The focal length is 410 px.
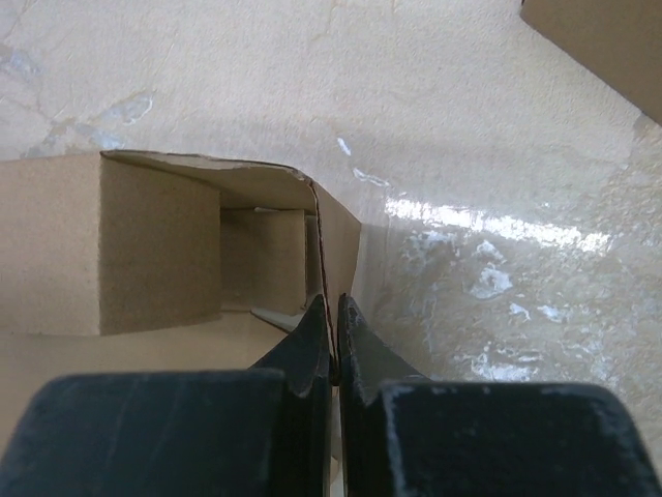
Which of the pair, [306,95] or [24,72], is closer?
[306,95]

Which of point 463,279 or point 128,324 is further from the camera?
point 463,279

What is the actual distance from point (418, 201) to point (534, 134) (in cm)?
5.5

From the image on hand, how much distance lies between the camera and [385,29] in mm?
181

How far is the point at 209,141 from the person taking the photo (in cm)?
20.1

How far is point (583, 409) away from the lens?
0.105 feet

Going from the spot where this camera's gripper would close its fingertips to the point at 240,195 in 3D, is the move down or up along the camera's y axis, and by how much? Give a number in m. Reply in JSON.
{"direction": "up", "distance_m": 0.040}

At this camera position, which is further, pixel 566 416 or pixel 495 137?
pixel 495 137

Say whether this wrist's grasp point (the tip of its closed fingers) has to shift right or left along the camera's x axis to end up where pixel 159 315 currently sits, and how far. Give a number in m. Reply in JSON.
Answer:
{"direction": "left", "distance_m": 0.052}

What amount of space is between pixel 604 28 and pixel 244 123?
5.92 inches

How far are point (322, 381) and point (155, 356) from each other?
0.539 ft

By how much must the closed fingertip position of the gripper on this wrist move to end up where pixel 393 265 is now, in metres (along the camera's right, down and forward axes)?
(0.026, -0.013, 0.032)

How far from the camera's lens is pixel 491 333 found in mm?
173

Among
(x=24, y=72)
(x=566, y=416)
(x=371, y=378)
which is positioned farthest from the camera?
(x=24, y=72)

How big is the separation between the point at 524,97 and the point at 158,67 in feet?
0.580

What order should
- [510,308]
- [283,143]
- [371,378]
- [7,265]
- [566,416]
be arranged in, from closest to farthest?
1. [566,416]
2. [371,378]
3. [7,265]
4. [510,308]
5. [283,143]

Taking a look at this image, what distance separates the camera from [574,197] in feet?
0.542

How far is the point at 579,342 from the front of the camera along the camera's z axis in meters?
0.165

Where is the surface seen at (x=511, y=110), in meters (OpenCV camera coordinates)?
(0.073, -0.061, 0.170)

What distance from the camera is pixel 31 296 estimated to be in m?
0.107

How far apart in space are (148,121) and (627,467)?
0.757 ft

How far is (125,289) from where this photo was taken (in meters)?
0.109

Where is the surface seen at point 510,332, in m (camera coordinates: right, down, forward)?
(0.072, 0.033, 0.171)

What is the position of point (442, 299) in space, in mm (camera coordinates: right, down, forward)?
(45, 20, 177)

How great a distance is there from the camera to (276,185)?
0.132 m

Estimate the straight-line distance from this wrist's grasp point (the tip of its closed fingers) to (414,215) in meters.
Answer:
0.058

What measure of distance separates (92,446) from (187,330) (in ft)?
0.596
